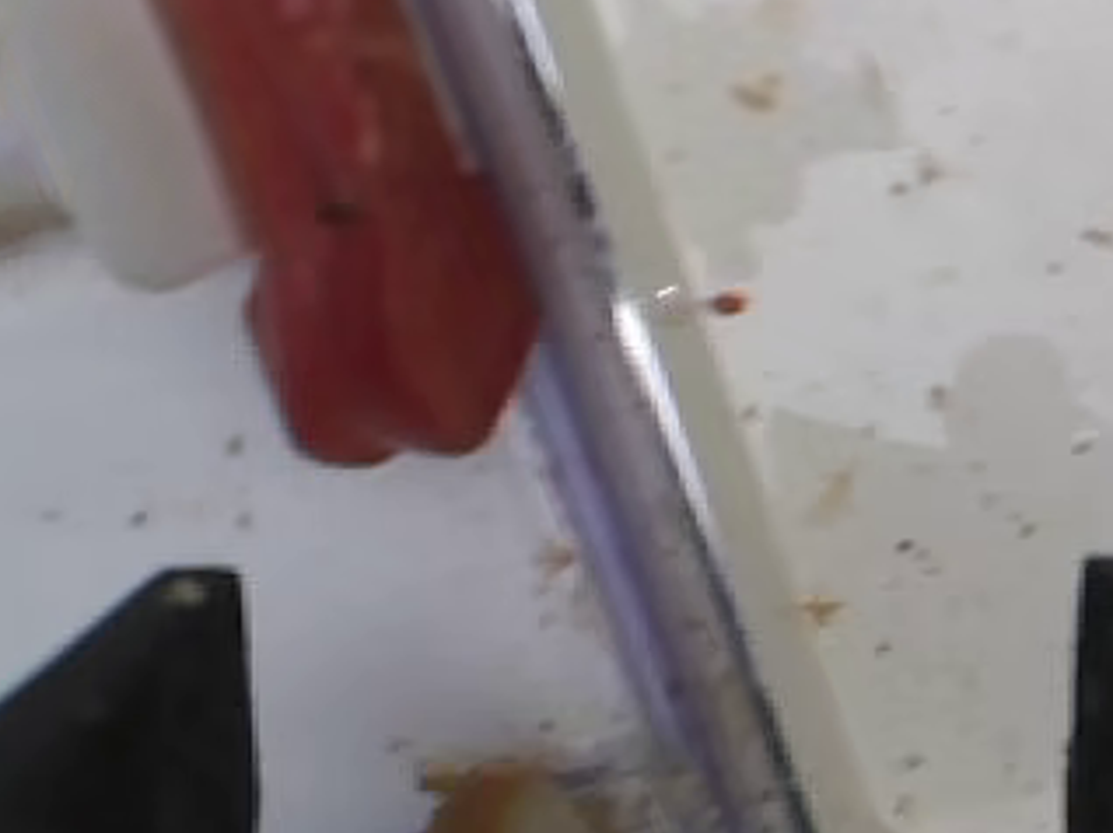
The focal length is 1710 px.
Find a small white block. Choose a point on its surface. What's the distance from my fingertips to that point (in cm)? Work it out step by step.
Where the fingertips would meet: at (668, 684), depth ≈ 12.1 cm
Small white block: at (131, 145), depth ≈ 18.5 cm
Ahead = object depth − fingertip depth = 18.5 − 12.1 = 6.4 cm
Right of the fingertips ≈ -5.7 cm
Down from the fingertips ≈ -4.3 cm
Straight-line distance = √(ahead² + right² + down²) = √(6.4² + (-5.7)² + (-4.3)²) = 9.6 cm
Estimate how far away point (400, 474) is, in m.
0.245
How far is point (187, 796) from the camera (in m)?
0.104
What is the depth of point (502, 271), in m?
0.210
